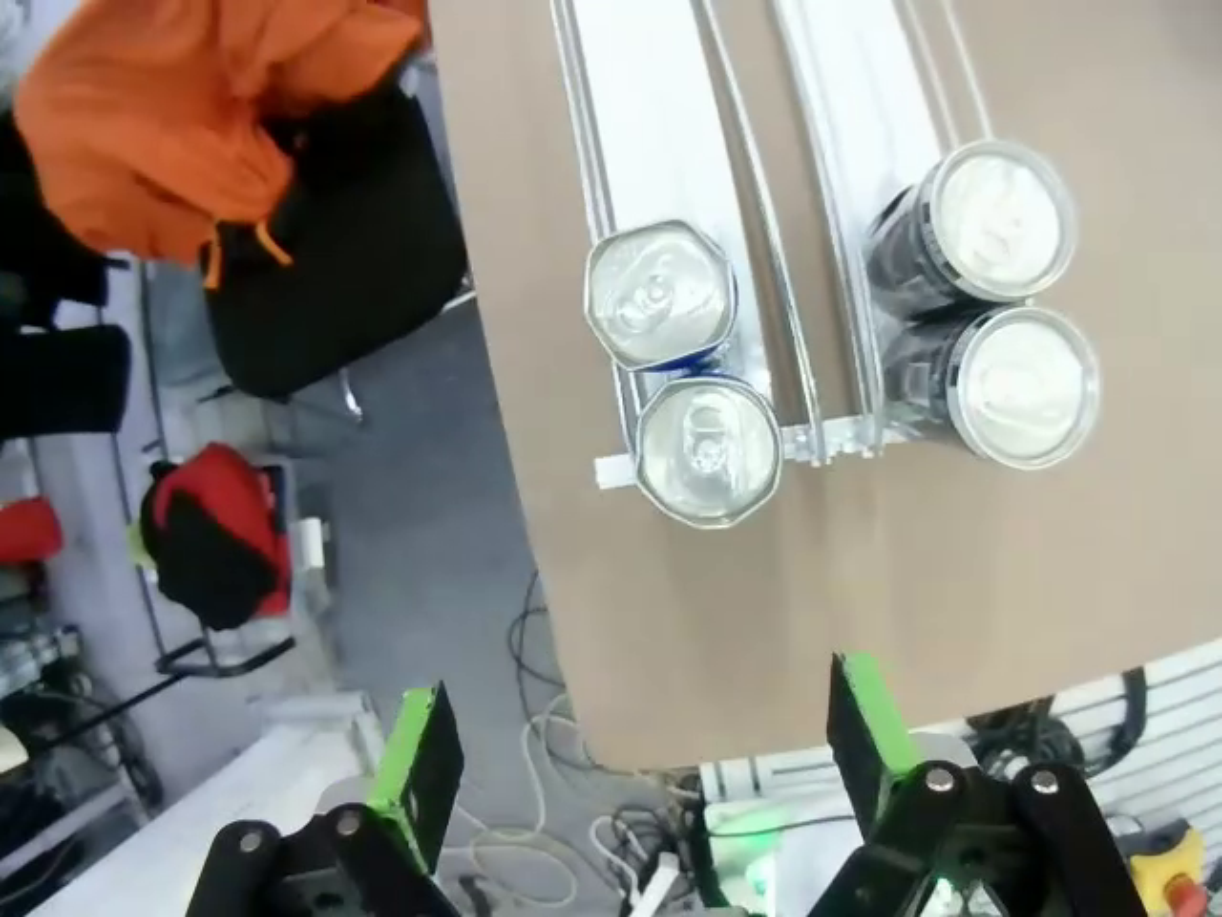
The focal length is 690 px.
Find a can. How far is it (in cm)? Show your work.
Pixel: (659, 277)
Opposite edges: (587, 295), (736, 295)
Span in pixels = 736 - 587 = 149 px
Actual span ~ 5.0 cm
Depth = focal length * actual span / span in pixels = 690 * 5.0 / 149 = 23.2 cm
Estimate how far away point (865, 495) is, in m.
0.36
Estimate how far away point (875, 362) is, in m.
0.34
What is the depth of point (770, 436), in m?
0.23
